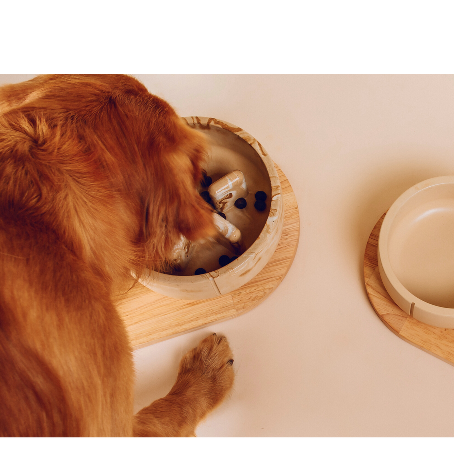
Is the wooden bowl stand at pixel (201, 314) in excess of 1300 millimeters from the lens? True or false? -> false
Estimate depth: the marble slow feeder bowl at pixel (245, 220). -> 600 millimeters
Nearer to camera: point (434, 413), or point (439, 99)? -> point (434, 413)
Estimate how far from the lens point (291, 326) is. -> 616 millimeters
